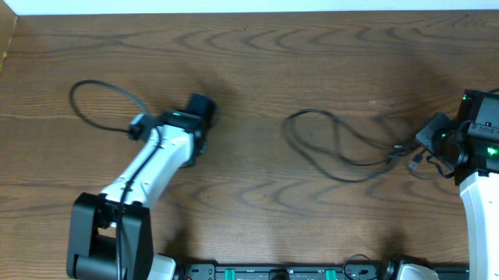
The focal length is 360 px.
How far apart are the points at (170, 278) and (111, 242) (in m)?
0.250
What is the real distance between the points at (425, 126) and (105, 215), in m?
0.571
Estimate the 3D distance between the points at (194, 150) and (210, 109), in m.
0.123
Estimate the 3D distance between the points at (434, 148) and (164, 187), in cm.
48.9
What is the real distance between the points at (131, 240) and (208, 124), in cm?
32.4
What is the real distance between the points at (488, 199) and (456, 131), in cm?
18.5
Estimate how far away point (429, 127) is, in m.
0.668
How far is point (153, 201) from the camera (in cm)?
49.9
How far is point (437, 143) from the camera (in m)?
0.639
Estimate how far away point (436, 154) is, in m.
0.675
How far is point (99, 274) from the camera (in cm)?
44.6
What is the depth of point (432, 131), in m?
0.668
